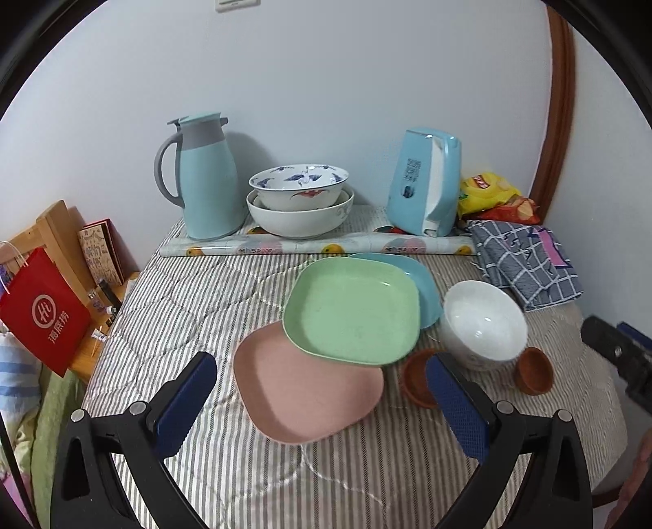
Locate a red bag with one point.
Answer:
[41, 313]

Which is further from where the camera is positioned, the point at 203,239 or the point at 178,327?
the point at 203,239

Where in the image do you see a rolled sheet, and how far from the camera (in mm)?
(318, 246), 408 mm

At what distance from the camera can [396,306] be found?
0.280m

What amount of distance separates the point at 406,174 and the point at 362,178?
0.143 meters

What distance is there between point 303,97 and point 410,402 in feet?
1.791

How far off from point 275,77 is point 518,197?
575 mm

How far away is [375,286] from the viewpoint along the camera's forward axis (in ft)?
1.002

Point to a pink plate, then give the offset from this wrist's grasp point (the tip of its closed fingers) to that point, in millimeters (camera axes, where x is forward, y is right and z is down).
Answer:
(306, 393), offset (117, -17, 83)

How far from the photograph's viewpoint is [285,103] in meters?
0.409

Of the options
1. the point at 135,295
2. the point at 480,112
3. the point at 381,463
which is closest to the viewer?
the point at 381,463

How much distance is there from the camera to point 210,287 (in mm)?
365

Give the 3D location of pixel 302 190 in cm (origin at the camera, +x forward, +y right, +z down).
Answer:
(35.9, -2.9, -13.9)

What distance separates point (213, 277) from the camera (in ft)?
1.251

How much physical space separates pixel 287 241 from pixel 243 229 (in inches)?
5.15

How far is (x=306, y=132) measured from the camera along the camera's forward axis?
45.4 cm

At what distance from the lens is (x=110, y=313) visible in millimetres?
511

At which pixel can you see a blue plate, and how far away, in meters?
[424, 285], 0.347 meters

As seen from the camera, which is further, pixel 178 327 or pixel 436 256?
pixel 436 256

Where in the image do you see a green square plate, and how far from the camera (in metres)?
[353, 311], 0.291 metres

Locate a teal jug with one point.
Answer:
(204, 175)

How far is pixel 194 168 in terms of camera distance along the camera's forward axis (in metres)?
0.358

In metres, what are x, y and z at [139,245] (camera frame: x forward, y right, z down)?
(0.606, -0.553, -0.112)
